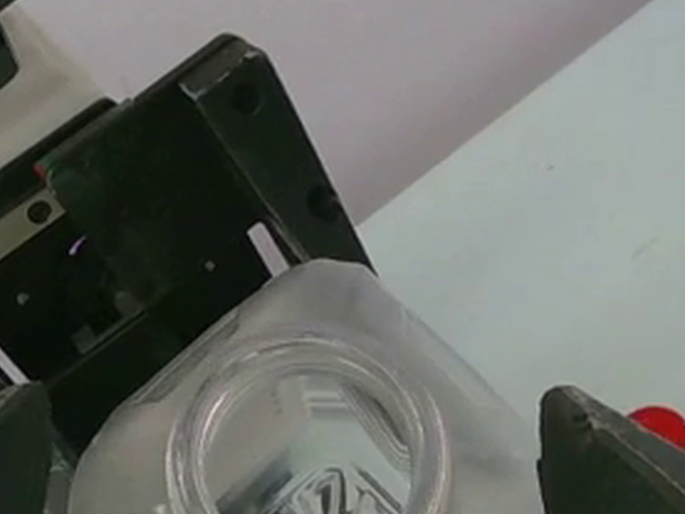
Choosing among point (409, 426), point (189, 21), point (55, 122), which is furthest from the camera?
point (189, 21)

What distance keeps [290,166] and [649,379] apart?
467mm

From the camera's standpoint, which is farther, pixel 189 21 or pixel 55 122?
pixel 189 21

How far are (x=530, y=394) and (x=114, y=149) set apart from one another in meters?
0.498

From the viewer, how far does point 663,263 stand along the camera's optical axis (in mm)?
706

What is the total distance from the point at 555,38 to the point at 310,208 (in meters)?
0.802

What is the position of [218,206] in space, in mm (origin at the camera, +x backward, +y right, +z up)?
(-255, -33, 13)

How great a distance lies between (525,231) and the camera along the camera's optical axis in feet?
2.627

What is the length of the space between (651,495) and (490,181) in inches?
30.70

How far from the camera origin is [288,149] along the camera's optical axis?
241mm

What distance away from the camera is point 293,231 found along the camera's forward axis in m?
0.241

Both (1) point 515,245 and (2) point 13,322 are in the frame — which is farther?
(1) point 515,245

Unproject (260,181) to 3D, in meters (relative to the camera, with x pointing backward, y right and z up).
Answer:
(-0.238, -0.020, 0.018)

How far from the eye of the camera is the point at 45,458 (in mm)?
140

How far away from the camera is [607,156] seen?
81.5 cm

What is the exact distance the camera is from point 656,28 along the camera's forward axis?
2.968 feet

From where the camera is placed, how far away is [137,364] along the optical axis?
26.2 centimetres
